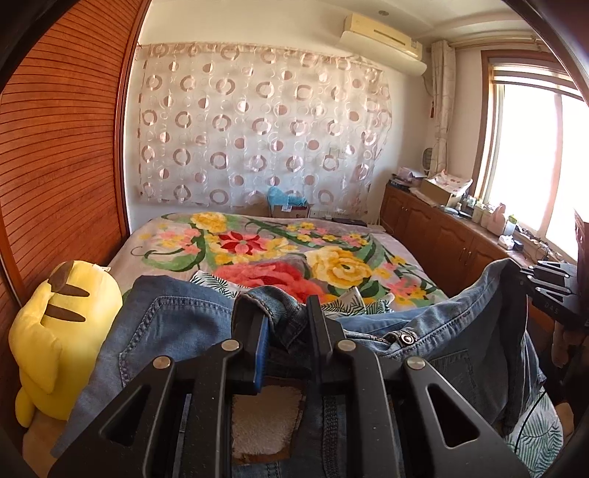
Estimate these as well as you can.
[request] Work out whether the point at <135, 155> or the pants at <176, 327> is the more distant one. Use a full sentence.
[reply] Between the point at <135, 155> and the pants at <176, 327>, the more distant from the lens is the point at <135, 155>.
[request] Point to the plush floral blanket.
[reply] <341, 271>
